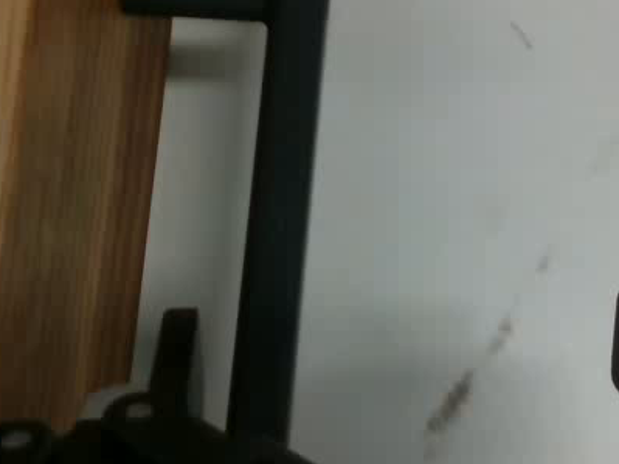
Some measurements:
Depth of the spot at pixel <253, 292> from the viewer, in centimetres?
Around 22.2 centimetres.
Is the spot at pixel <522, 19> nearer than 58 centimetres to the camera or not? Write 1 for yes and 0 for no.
1
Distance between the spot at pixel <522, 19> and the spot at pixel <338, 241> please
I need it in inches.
About 3.5 inches apart.
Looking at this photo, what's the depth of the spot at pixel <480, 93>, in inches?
Looks like 11.4 inches.
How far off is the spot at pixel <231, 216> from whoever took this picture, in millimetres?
Approximately 289 millimetres.
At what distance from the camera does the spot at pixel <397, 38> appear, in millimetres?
The camera is 296 millimetres from the spot at pixel <397, 38>.
